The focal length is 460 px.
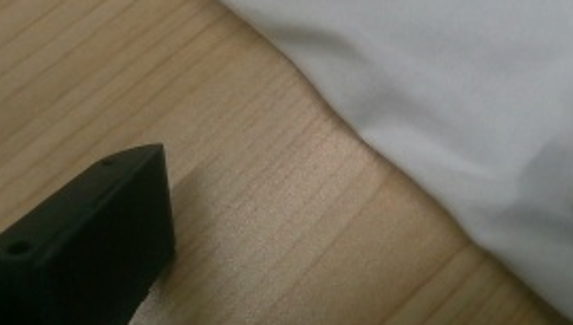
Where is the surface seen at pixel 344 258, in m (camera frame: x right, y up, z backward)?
(0.013, -0.020, -0.099)

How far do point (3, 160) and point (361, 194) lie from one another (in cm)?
8.3

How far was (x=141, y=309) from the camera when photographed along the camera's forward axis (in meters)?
0.101

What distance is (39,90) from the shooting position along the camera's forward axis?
118mm

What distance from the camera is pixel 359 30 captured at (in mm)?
109

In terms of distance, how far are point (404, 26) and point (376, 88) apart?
1.8 centimetres

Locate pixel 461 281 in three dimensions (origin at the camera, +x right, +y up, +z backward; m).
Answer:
(0.037, -0.025, -0.096)

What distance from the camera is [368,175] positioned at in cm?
10.4

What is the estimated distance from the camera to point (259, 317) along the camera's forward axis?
0.098 m

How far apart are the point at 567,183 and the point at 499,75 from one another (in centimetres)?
2.9

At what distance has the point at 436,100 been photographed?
4.09 inches

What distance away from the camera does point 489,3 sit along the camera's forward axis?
0.110 meters

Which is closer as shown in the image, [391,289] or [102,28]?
[391,289]

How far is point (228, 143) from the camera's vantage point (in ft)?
0.358

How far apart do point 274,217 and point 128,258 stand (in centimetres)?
3.6

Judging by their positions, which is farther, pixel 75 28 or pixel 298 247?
pixel 75 28

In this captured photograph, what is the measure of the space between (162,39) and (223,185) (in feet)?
0.138

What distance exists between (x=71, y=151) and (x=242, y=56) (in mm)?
46

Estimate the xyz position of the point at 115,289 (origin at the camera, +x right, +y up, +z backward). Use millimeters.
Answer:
(-25, -19, -72)

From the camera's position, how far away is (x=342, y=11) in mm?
111
